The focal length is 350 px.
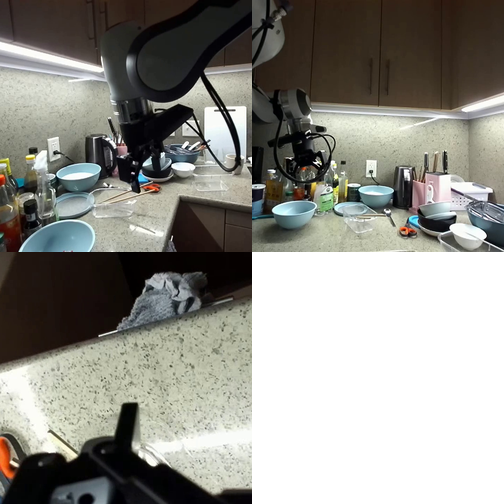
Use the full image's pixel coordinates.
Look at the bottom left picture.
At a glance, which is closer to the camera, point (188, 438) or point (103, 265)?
point (188, 438)

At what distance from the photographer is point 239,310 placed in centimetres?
35.9

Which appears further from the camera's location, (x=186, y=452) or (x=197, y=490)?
(x=186, y=452)

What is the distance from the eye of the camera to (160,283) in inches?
18.44

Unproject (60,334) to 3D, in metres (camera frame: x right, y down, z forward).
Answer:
(-0.139, -0.094, 0.776)

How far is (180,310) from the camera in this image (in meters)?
0.451

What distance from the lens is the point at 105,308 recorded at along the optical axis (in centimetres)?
101.0

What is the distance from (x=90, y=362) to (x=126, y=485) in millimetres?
354

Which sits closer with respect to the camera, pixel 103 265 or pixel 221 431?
pixel 221 431

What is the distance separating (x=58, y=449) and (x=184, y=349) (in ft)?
0.792

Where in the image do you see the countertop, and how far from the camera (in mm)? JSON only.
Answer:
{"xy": [205, 354], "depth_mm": 387}

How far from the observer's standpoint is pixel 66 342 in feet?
2.582

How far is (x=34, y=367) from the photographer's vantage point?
18.82 inches

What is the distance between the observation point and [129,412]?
14.4 centimetres

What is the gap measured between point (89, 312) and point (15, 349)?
326 mm

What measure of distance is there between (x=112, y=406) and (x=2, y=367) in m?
0.167

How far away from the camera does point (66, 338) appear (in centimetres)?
79.4

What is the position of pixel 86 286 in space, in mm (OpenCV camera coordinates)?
(-100, -237, 927)
